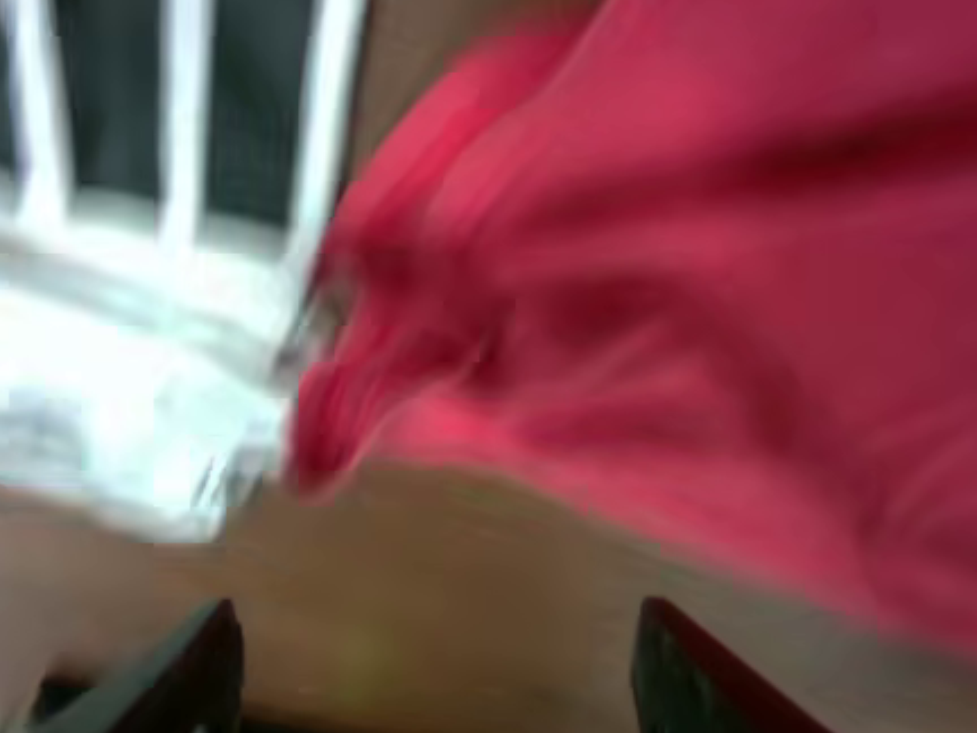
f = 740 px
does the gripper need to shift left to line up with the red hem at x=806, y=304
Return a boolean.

False

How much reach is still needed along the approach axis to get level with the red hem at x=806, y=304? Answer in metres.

0.100 meters.

